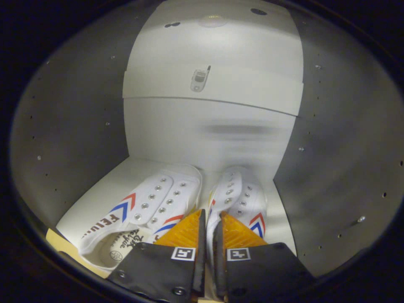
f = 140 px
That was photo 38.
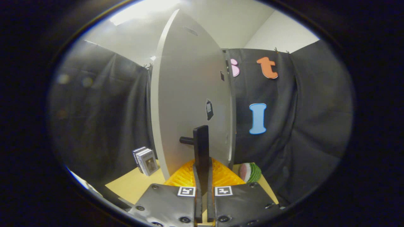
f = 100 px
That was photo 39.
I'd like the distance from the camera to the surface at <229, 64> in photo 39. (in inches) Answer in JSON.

{"estimate_in": 15.6}

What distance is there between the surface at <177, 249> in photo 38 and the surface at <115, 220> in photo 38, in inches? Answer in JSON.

{"estimate_in": 4.2}

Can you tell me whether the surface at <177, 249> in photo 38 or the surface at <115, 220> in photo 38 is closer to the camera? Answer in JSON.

{"estimate": "surface at <177, 249> in photo 38"}

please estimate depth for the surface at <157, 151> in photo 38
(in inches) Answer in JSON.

{"estimate_in": 11.2}

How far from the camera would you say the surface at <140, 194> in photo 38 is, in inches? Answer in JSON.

{"estimate_in": 6.5}

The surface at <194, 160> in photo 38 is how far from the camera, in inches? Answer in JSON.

{"estimate_in": 10.9}

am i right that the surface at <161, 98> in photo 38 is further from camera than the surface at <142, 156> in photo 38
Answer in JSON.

{"estimate": false}

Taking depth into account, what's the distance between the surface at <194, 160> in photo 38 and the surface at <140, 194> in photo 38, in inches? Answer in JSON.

{"estimate_in": 5.4}

